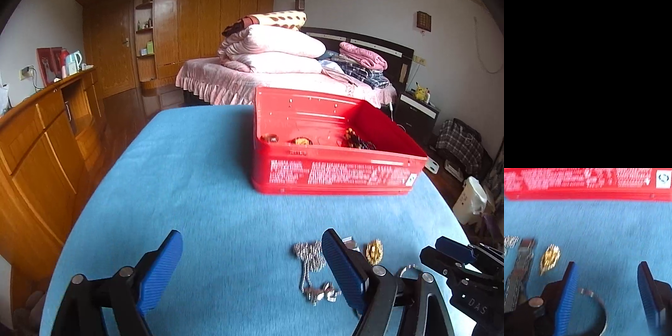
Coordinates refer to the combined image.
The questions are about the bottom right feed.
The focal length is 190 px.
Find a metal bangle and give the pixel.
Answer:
(590, 323)

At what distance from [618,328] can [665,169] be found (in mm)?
145

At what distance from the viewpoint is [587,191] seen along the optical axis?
8.06 inches

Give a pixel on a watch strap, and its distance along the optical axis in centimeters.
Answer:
(519, 275), 16.6 centimeters

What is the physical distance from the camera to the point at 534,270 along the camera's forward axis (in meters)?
0.176

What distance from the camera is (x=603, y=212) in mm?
199

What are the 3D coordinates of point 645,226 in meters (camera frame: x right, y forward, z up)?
(0.055, 0.175, 0.024)

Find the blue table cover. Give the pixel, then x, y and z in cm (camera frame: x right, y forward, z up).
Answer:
(669, 241), at (7.2, 15.9, 0.8)

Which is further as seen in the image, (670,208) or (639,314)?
(670,208)

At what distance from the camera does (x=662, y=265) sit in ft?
0.487

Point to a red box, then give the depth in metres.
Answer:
(595, 180), 0.188 metres

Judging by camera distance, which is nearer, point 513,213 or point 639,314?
point 639,314

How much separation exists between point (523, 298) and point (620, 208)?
13.3 cm

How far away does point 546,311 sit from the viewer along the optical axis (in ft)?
0.255

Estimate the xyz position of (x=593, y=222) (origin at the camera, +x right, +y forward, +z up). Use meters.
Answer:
(0.006, 0.193, 0.030)

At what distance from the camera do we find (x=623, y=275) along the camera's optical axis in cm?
15.2

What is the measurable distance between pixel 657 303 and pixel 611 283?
8.0 centimetres

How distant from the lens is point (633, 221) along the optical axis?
18.2cm

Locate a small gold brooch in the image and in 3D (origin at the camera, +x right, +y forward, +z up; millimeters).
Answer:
(549, 258), at (-35, 173, -7)

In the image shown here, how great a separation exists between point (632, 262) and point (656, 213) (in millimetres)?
63

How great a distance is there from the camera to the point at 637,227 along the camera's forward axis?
0.177m

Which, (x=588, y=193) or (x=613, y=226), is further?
(x=588, y=193)
